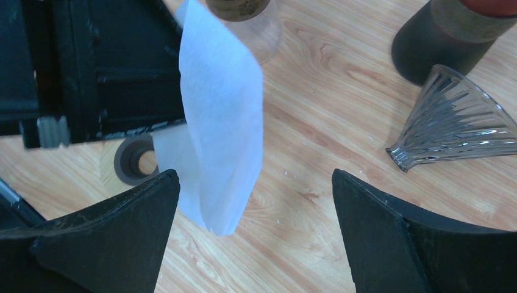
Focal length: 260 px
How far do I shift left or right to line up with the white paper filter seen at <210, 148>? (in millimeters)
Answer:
Roughly 18 millimeters left for the white paper filter seen at <210, 148>.
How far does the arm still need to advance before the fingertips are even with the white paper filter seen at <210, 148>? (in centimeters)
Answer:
0.7 centimeters from the fingertips.
